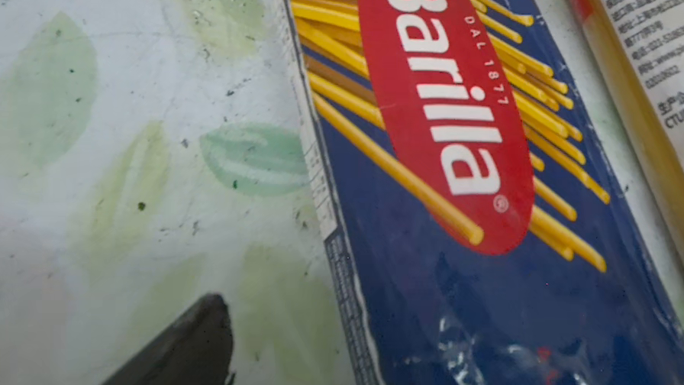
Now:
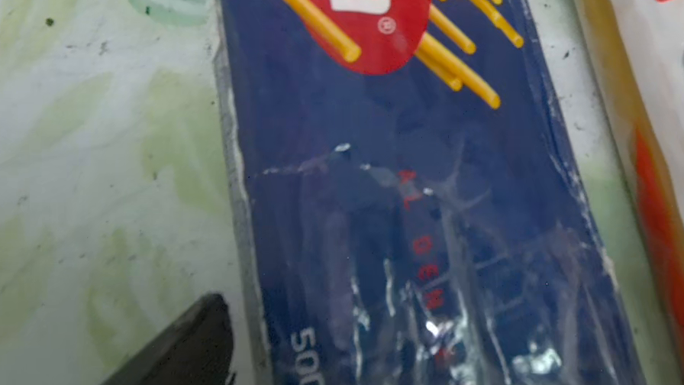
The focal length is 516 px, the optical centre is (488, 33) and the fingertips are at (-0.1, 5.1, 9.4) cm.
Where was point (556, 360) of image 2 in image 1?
out of view
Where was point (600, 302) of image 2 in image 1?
out of view
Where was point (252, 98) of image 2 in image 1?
[383, 286]
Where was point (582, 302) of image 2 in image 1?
out of view
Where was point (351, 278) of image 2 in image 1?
out of view
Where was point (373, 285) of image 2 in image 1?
out of view
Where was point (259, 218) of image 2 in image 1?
out of view
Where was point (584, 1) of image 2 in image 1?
[641, 139]
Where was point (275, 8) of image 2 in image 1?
[397, 195]
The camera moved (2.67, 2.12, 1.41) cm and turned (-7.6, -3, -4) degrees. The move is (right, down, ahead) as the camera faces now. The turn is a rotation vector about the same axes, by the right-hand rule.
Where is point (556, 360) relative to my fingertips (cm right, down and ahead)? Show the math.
In image 1: out of view, so can't triangulate
Depth ≈ 8.7 cm
Right of the camera ≈ 1.2 cm
Down from the camera ≈ 5.2 cm
Offset = (right, down, depth) − fingertips = (1.2, 5.2, 8.7) − (-0.1, 5.1, 9.4) = (1.3, 0.1, -0.7) cm
Between the fingers? yes
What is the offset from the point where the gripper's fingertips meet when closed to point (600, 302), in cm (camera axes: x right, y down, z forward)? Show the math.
In image 1: out of view, so can't triangulate
Depth ≈ 9.4 cm
Right of the camera ≈ 2.1 cm
Down from the camera ≈ 4.6 cm
Offset = (right, down, depth) − fingertips = (2.1, 4.6, 9.4) − (-0.1, 5.1, 9.4) = (2.2, -0.5, 0.0) cm
Between the fingers? maybe
